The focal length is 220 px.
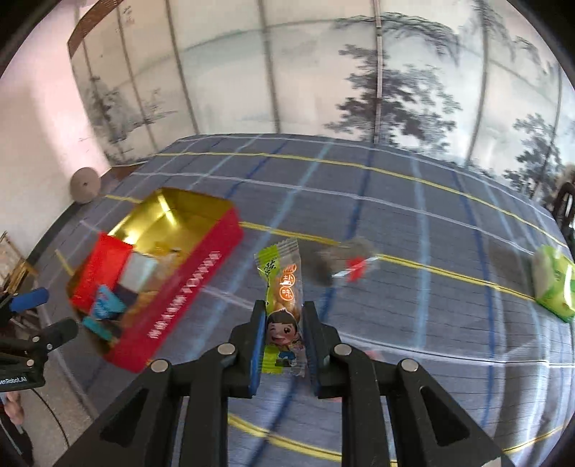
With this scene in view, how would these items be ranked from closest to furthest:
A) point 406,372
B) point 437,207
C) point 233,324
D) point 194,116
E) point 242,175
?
point 406,372
point 233,324
point 437,207
point 242,175
point 194,116

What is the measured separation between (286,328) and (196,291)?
161 mm

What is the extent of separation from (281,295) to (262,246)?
0.542 feet

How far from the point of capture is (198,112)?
1.010 m

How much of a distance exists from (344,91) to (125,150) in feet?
5.845

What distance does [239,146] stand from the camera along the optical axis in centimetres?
51.8

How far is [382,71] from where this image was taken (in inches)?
23.15

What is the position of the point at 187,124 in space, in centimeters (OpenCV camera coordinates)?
(-58.0, -74.8, 109.0)

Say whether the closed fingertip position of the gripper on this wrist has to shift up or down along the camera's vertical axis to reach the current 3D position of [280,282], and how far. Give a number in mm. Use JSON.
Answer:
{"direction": "up", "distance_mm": 18}

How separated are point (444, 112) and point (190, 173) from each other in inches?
39.05

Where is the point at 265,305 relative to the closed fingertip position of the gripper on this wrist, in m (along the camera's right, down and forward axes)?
(-0.010, -0.007, -0.019)

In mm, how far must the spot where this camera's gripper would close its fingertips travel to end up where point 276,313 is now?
24

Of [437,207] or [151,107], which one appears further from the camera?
[151,107]

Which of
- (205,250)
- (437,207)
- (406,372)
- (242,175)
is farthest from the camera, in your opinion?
(242,175)

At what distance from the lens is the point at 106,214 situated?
39.5cm

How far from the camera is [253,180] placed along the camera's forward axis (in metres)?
0.386

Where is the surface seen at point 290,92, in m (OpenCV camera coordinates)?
(0.032, -0.720, 0.830)

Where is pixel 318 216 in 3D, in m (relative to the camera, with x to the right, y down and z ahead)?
(0.049, -0.045, 0.303)

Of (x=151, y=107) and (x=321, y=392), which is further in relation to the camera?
(x=151, y=107)

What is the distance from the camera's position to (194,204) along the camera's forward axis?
309mm

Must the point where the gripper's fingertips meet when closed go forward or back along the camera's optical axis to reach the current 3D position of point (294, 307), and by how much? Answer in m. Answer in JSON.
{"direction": "back", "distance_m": 0.021}

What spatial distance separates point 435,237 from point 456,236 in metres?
0.044

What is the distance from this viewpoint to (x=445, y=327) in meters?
0.174

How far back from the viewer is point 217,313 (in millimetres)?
216

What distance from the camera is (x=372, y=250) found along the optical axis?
22.1 cm

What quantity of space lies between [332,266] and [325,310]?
0.043 metres

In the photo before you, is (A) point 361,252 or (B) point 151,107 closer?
(A) point 361,252
